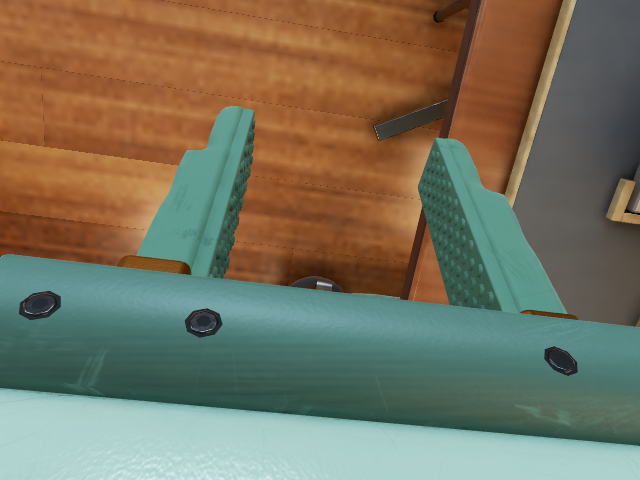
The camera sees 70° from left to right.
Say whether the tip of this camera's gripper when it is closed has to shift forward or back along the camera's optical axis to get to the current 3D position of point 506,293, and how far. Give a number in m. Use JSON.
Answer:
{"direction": "back", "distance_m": 0.056}

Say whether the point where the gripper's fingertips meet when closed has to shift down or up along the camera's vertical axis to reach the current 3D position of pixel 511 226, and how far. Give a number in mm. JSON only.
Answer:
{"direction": "down", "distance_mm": 26}

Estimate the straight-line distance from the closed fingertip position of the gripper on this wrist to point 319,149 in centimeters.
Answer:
82.1

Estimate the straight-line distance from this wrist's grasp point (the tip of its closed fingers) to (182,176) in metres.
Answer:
0.060

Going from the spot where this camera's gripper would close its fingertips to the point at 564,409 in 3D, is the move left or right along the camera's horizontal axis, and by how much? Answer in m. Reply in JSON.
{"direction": "right", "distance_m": 0.025}

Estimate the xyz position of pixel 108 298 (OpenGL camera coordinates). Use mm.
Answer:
(-28, -8, -61)

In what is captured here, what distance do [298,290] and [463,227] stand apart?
0.202ft

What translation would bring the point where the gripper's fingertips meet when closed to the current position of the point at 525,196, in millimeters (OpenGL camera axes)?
(111, -4, -112)

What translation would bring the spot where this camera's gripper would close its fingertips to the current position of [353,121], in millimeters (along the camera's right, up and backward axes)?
(62, 215, -788)

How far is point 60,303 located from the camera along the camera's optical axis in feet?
0.194

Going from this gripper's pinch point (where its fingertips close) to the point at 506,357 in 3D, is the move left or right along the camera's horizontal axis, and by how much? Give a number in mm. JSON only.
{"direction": "right", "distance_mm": 19}

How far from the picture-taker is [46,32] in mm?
856

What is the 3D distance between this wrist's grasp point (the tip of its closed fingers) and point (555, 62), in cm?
15.9

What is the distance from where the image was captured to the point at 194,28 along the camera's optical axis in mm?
865

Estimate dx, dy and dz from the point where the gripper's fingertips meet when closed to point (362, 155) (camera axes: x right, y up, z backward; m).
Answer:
(0.083, 0.149, -0.813)

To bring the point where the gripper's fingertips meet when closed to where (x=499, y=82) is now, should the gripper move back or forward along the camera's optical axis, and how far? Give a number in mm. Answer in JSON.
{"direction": "forward", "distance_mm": 101}

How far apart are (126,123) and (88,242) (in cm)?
28.1

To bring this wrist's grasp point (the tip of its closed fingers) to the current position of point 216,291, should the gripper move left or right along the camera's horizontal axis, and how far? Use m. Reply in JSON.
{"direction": "left", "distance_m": 0.022}

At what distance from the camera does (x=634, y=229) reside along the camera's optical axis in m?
0.272

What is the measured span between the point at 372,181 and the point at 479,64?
0.738 m
